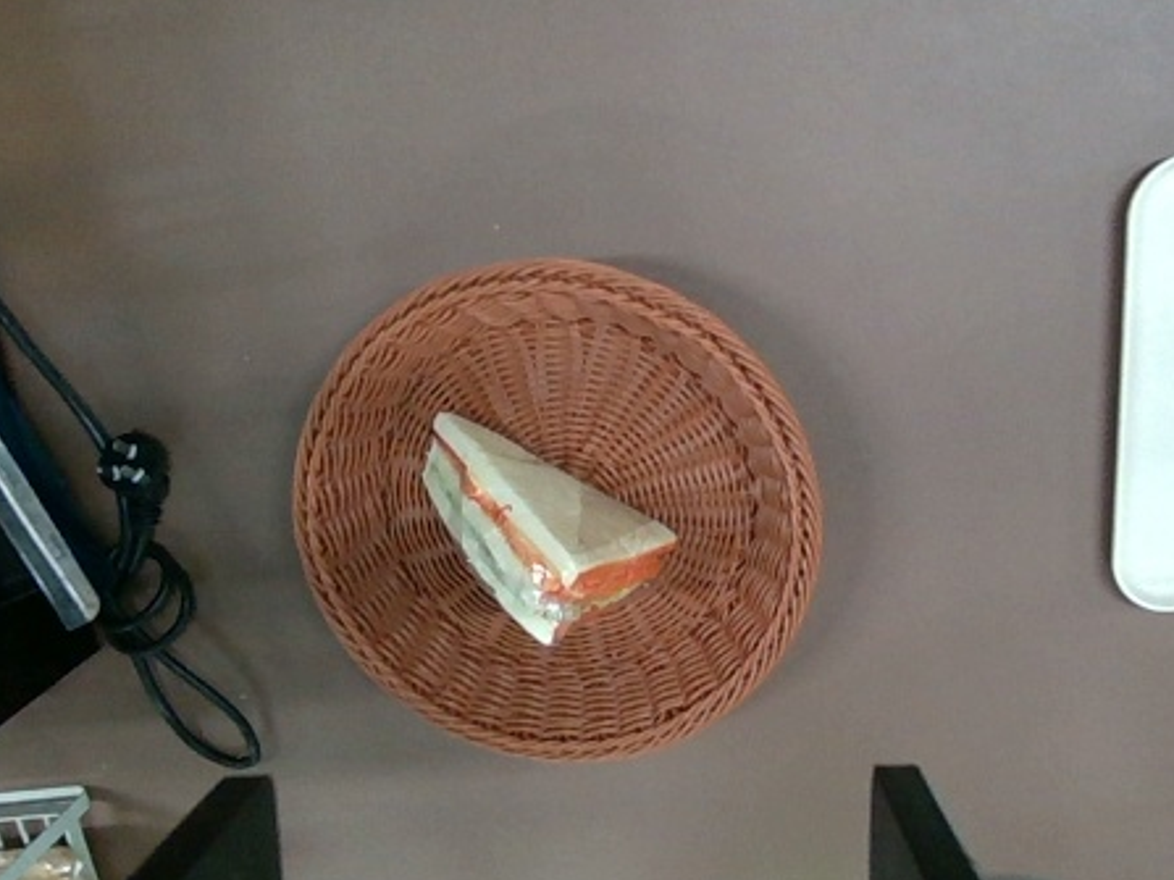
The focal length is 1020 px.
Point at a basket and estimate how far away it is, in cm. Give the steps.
Pixel: (728, 644)
Edge pixels: (292, 510), (820, 510)
Size in pixels = 820 - 292 = 528 px
Physical size ≈ 29.0 cm
Depth = focal length × physical size / size in pixels = 1020 × 29.0 / 528 = 56.0 cm
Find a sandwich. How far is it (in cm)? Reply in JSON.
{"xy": [542, 521], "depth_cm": 50.7}
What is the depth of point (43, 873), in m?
0.669
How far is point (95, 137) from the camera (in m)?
0.564
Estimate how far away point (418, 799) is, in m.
0.677
